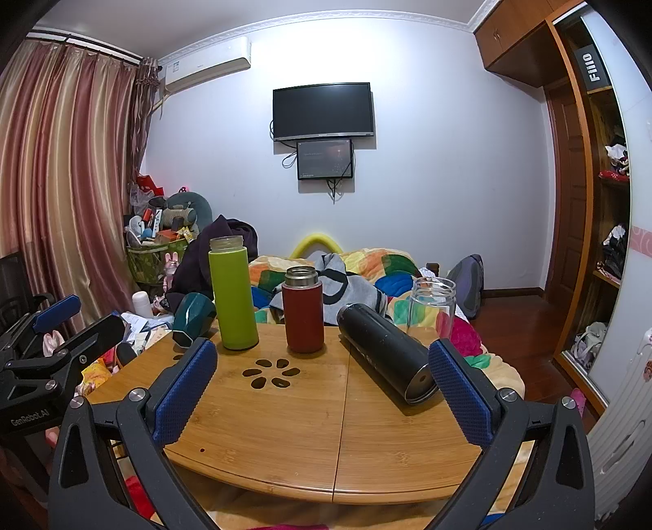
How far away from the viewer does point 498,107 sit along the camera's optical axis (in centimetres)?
138.9

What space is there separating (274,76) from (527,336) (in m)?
2.741

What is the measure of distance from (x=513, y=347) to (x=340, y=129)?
6.211 feet

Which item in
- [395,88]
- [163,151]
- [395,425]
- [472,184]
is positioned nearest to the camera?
[395,425]

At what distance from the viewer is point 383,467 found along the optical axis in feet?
0.572

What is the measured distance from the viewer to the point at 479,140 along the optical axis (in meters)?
1.525

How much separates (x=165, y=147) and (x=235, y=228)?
4.961ft

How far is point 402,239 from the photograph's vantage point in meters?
1.864

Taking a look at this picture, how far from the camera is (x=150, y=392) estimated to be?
6.5cm

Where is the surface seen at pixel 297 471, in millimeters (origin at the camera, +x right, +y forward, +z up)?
(-21, 174, -181)

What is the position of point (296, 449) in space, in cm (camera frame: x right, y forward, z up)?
(-2.4, 20.1, -17.5)

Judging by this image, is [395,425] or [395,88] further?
[395,88]

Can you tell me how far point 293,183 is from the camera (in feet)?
6.020

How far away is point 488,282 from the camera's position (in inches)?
73.47

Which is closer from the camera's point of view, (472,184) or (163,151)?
(472,184)

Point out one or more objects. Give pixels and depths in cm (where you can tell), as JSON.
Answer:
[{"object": "round bamboo table", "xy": [310, 428], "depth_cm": 23.0}, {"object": "shorter red cup", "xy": [304, 310], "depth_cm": 36.2}, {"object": "wardrobe", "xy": [603, 204]}, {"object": "black cup", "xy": [385, 353], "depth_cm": 28.5}, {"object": "teal faceted cup", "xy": [192, 314], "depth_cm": 39.3}, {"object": "colourful quilt", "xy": [367, 269]}]

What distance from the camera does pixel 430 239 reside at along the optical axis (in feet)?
6.003

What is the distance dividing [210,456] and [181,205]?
2088 millimetres
